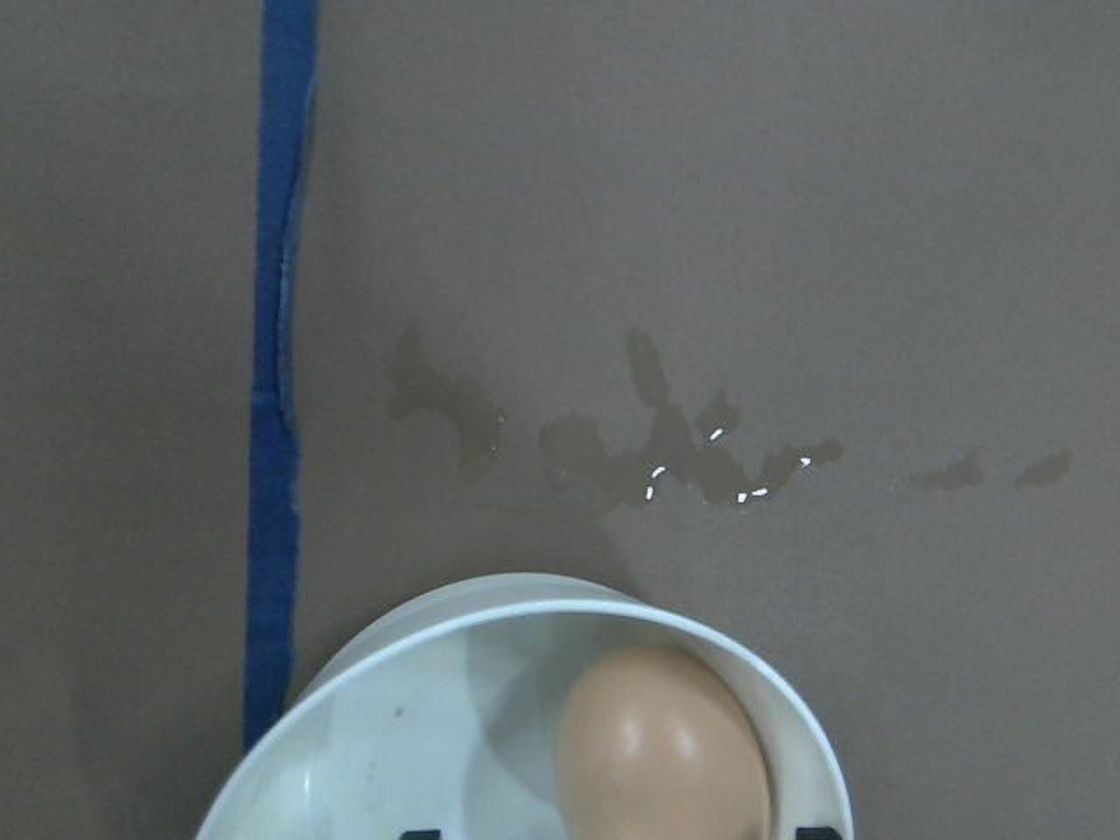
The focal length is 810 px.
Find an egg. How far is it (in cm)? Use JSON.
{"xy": [655, 777], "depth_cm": 16.2}
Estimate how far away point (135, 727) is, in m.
0.171
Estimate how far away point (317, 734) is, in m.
0.173
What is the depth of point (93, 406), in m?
0.160
